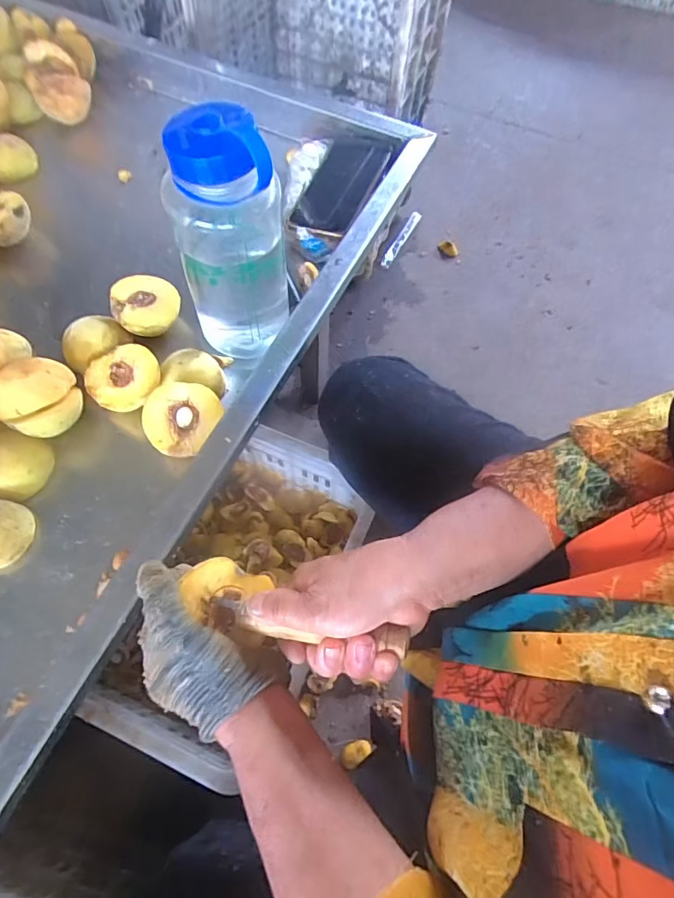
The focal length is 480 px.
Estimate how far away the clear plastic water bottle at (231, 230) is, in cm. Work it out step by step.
Opposite edges: (189, 107), (265, 352)
True size ≈ 22.0 cm
Size in the image = √((265 - 189)² + (352 - 107)²) = 257 px
Distance = focal length × true size / size in the image = 480 × 22.0 / 257 = 41.1 cm
